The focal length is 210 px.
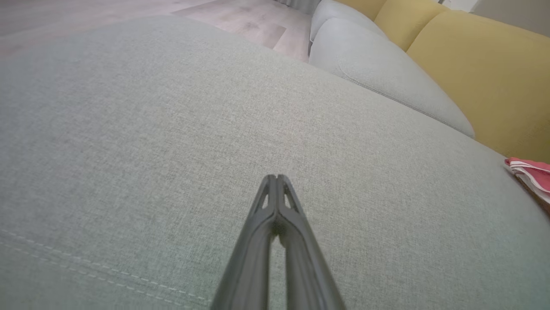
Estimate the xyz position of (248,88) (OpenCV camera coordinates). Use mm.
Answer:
(-34, -99, 272)

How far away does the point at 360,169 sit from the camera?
0.781 ft

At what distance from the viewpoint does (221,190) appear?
0.572 ft

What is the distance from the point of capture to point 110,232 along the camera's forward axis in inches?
5.42

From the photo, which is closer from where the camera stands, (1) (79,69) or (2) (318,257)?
(2) (318,257)

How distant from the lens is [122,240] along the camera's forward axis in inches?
5.42

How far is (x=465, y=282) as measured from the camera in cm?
19.4

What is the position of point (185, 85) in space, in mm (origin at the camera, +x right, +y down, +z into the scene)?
(-103, -91, 239)

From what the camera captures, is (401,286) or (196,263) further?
(401,286)

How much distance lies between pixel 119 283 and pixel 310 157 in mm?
186

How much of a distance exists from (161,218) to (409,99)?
734 mm

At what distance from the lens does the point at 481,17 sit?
96.8 cm

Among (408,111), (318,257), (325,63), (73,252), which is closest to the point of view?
(318,257)

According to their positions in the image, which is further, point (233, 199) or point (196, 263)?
point (233, 199)

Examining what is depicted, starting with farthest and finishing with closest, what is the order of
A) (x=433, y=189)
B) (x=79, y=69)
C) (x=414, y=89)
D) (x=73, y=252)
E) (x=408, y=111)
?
(x=414, y=89) > (x=408, y=111) > (x=433, y=189) > (x=79, y=69) > (x=73, y=252)

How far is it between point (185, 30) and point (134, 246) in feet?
1.195

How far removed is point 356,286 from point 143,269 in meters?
0.156

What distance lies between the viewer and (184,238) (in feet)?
0.491

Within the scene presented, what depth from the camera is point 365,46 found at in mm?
854

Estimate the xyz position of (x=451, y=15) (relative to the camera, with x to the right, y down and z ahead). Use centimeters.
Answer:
(100.9, -85.7, 113.1)

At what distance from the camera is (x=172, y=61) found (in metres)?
0.266

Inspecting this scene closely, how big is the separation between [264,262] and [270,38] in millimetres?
1972

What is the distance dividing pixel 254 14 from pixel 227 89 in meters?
2.302
